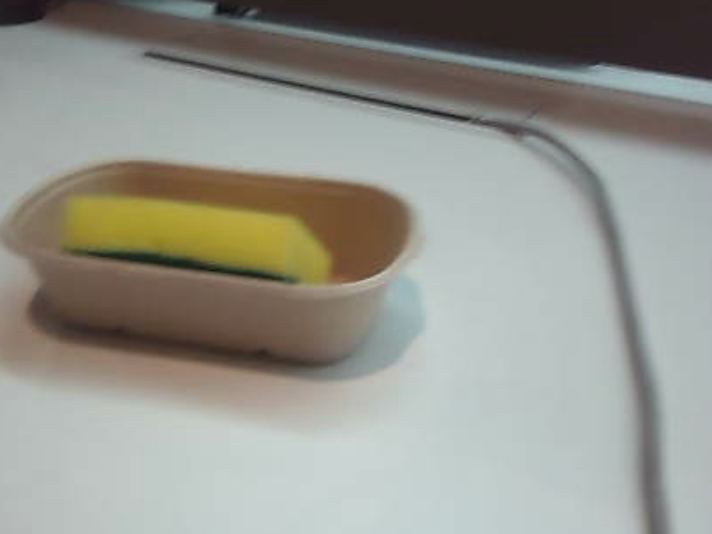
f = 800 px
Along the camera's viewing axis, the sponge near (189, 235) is 34.2 centimeters out.
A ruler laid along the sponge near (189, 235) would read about 12.1 centimeters.
